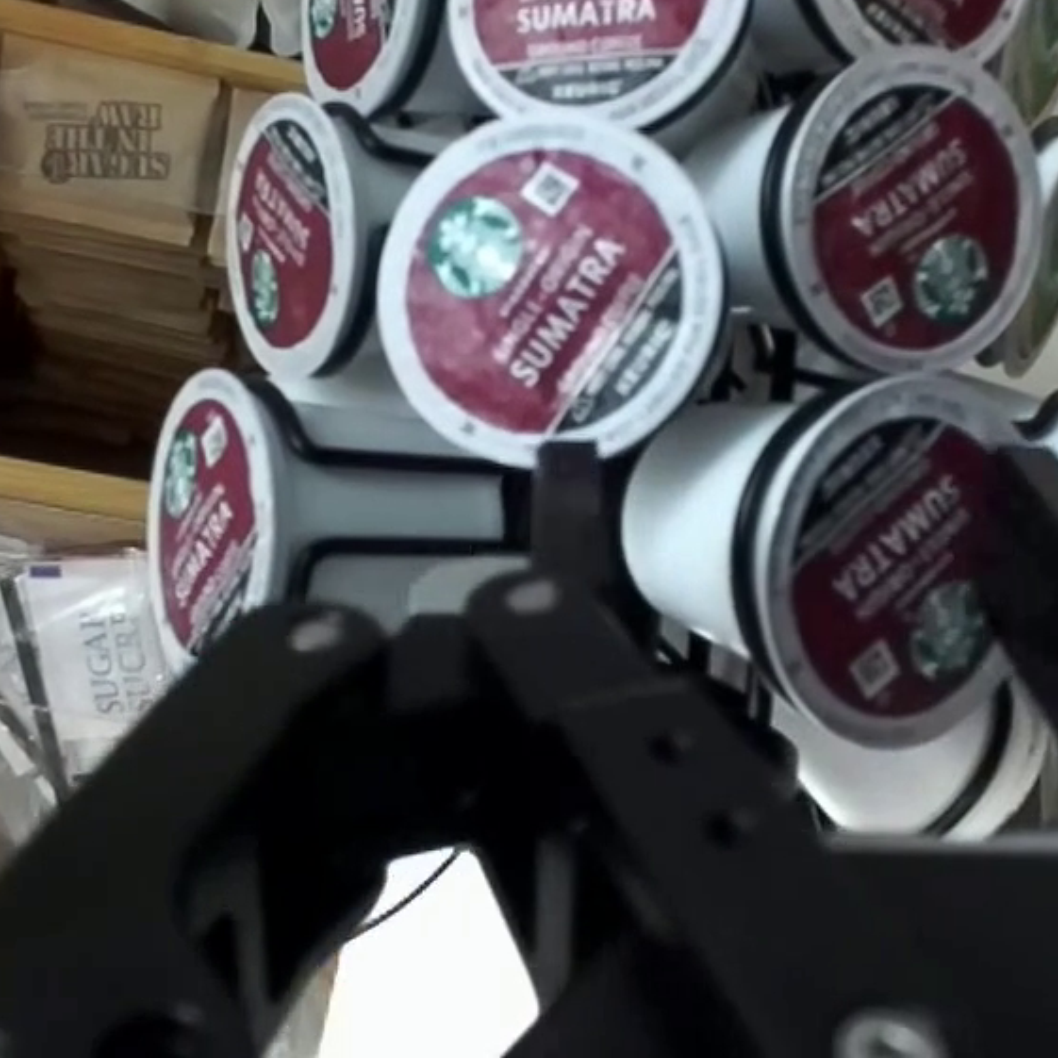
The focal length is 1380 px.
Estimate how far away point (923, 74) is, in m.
0.195
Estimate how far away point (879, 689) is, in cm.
18.0
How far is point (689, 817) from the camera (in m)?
0.089
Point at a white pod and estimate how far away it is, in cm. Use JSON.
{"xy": [551, 268], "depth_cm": 17.7}
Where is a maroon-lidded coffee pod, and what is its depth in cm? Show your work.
Position in the image: (810, 536)
Edge pixels: (810, 717), (821, 394)
Apparent size = √((821 - 810)² + (717 - 394)²) = 323 px
Physical size ≈ 4.1 cm
Distance = focal length × physical size / apparent size = 1380 × 4.1 / 323 = 17.5 cm
